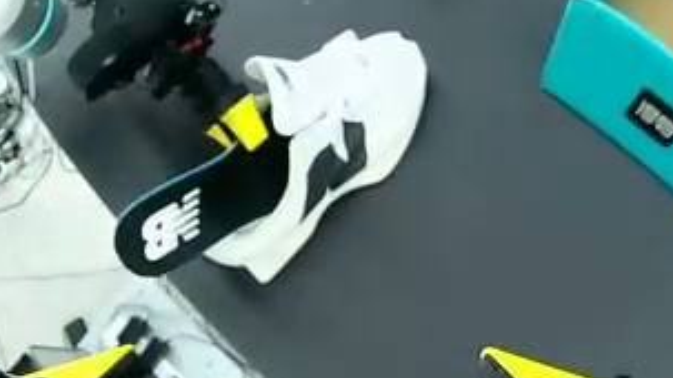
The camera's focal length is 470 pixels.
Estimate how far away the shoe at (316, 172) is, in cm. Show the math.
Physical size ≈ 20.7 cm
Edge pixels: (301, 248), (345, 33)
Size in pixels = sqrt((345 - 301)^2 + (248 - 33)^2) = 219 px
Distance from the camera = focal length * physical size / size in pixels = 470 * 20.7 / 219 = 44.4 cm
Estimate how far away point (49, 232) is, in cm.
145.5
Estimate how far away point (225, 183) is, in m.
0.36
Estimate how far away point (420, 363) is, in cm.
40.3
